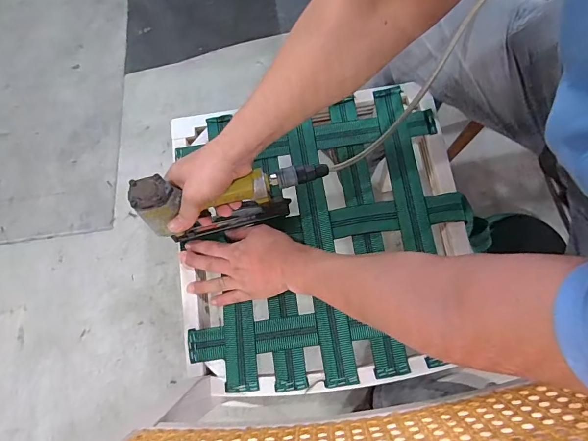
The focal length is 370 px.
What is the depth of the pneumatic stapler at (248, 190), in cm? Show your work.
Edge pixels: (129, 186), (328, 173)
Physical size ≈ 27.7 cm
Size in the image = sqrt((328 - 129)^2 + (186 - 173)^2) = 199 px
Distance from the camera = focal length * physical size / size in the image = 370 * 27.7 / 199 = 51.5 cm
